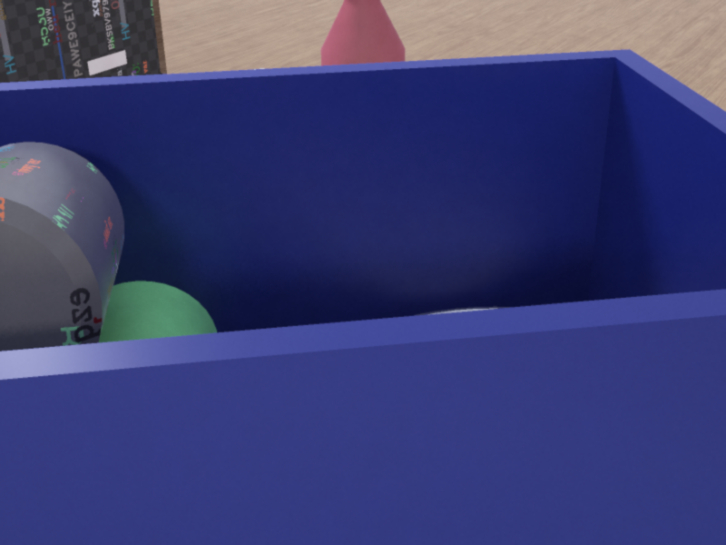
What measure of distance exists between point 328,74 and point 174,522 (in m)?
0.261

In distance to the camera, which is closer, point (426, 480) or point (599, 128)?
point (426, 480)

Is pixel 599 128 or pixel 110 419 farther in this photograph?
pixel 599 128

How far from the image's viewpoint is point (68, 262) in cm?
28.8

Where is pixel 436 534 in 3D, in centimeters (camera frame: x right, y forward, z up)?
(2.1, 26.8, -7.5)

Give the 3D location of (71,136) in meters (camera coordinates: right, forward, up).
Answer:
(-0.140, 0.450, 0.065)

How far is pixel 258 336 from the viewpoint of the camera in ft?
0.788

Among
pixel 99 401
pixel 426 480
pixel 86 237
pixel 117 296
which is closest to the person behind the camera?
pixel 99 401

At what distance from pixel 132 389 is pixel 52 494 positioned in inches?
1.53

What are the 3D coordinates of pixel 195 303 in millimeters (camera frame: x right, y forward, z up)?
(-84, 467, -16)

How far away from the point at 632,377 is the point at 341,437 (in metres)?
0.080

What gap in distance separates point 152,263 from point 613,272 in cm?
24.3

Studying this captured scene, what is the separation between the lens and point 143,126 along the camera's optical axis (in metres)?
0.453

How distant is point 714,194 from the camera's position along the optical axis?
38.1 centimetres

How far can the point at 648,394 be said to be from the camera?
255 mm

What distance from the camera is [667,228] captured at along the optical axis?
427 millimetres

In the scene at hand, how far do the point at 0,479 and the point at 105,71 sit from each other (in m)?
0.863

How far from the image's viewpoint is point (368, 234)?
49.7 cm

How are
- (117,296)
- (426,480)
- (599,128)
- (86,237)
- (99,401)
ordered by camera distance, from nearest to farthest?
(99,401)
(426,480)
(86,237)
(117,296)
(599,128)

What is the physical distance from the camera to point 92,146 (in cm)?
45.4

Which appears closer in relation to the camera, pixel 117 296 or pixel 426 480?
pixel 426 480

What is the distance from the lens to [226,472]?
24.7cm

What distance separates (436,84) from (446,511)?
0.841 ft
